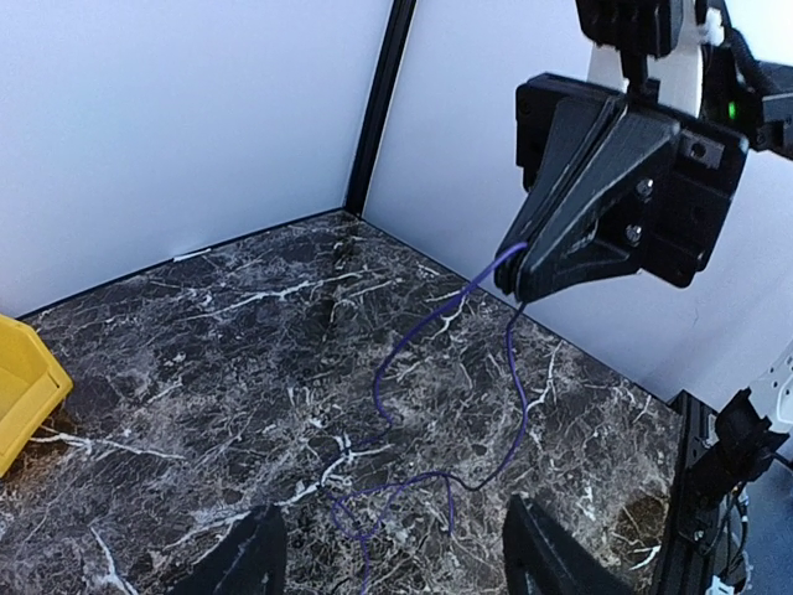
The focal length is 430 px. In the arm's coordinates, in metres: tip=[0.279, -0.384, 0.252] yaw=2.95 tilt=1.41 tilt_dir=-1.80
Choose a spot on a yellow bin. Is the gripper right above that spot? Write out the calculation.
Yellow bin: at (20, 353)
Going straight down, the gripper lands: below the picture
Error right in the picture ≈ -0.318 m
Error up in the picture ≈ 0.172 m
Picture right, in the arm's axes = (cos(yaw), sin(yaw)) = (cos(2.95), sin(2.95)) = (-0.982, 0.190)
Picture up, in the arm's axes = (-sin(yaw), cos(yaw)) = (-0.190, -0.982)
Move = error right × picture right + error up × picture up = -0.318 × (-0.982, 0.190) + 0.172 × (-0.190, -0.982) = (0.280, -0.229) m
Goal = tip + move = (0.279, -0.384) + (0.280, -0.229) = (0.559, -0.613) m
Length of the move = √(0.280² + (-0.229)²) = 0.362 m
Lined up (within 0.02 m)? 0.362 ≥ 0.02, so no
